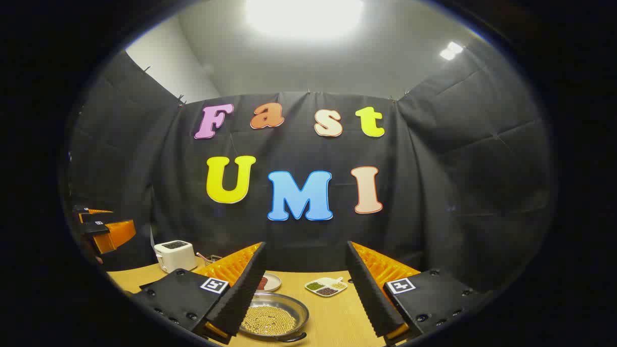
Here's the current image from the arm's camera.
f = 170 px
Give me the depth of pixel [190, 236]. Roughly is fine. Write numbers in words.
Answer:
Seven hundred sixty-eight millimetres.
Estimate depth: pixel [382, 139]. Roughly is fine. Write numbers in words.
Answer:
Nine hundred fifty-six millimetres.
whats closer to the camera pixel [179, 136] or pixel [428, 205]
Answer:
Pixel [428, 205].
how far away is pixel [265, 94] from the camera in this shot
Roughly is fine. Write numbers in words.
Answer:
One thousand ninety-nine millimetres.
nearer the camera? pixel [217, 123] or pixel [235, 201]
Answer:
Pixel [235, 201].
Taking depth into account, what's the distance between pixel [179, 136] and pixel [428, 205]? Roughly is fine. Write numbers in words.
Answer:
One thousand seven hundred eighty-five millimetres.
Measure the straight-line distance from pixel [217, 123] to pixel [382, 139]. Roughly is fine. Write numbers in words.
Answer:
One thousand one hundred sixty-five millimetres.
Report the point-to-point distance between pixel [265, 94] and pixel [190, 236]. Roughly is fine. Write numbers in words.
Answer:
One thousand two hundred seventy-nine millimetres.
